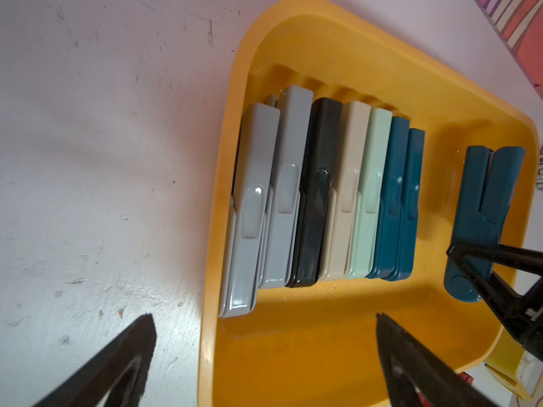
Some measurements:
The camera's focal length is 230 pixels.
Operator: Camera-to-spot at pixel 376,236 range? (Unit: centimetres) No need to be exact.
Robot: 21
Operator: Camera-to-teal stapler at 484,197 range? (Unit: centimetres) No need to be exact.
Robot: 23
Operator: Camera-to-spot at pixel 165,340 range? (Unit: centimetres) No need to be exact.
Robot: 17
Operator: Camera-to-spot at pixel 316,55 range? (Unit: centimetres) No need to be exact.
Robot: 15
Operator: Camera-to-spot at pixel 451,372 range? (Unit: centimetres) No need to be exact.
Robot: 7
